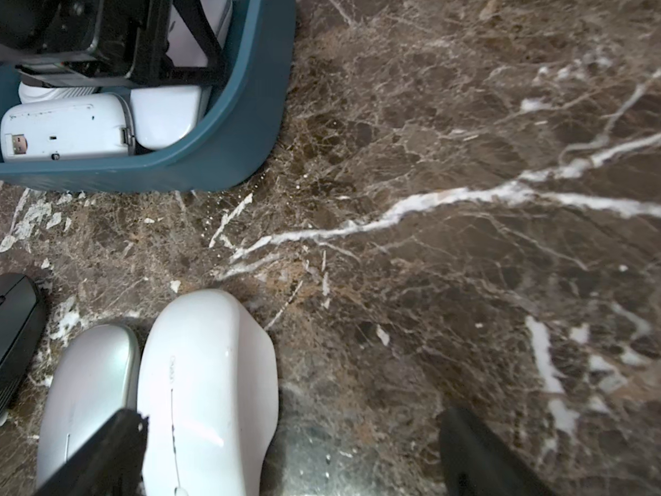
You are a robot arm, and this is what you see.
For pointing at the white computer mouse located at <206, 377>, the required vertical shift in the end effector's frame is down.
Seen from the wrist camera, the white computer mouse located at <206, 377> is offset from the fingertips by 3.6 centimetres left.
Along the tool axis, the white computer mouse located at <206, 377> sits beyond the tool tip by 5.6 centimetres.
